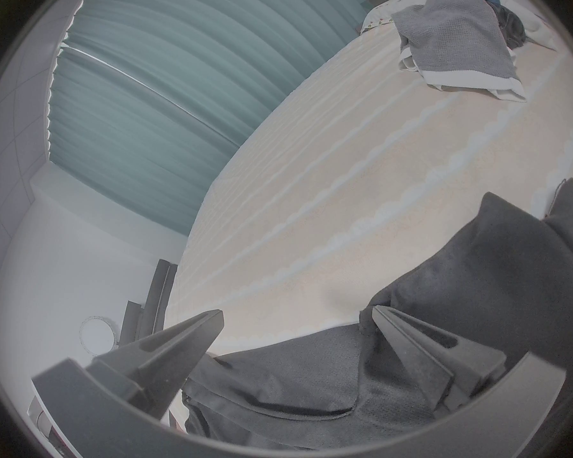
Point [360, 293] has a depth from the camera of 4.9 inches.
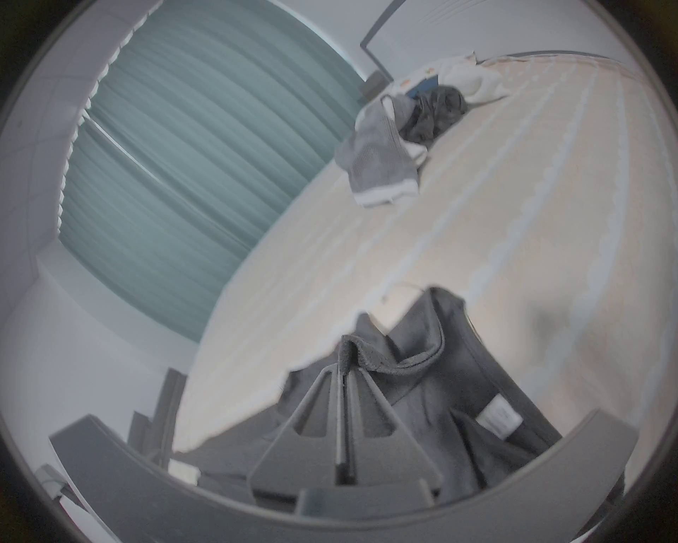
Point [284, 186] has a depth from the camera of 52.1 inches.
